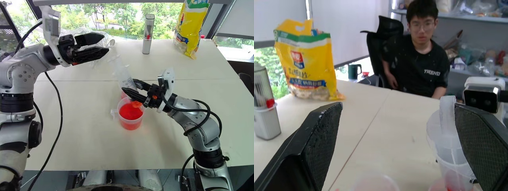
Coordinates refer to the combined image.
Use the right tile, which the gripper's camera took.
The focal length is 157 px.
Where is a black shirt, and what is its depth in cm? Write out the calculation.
Position in the image: (422, 67)
Endpoints: (382, 58), (449, 71)
Size in pixels = √((449 - 382)² + (71 - 58)²) = 68 px
Actual size ≈ 47.9 cm
Depth = focal length · actual size / size in pixels = 157 · 47.9 / 68 = 110.6 cm
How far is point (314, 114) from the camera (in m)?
0.08
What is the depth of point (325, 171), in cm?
7.4
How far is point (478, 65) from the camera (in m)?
1.41
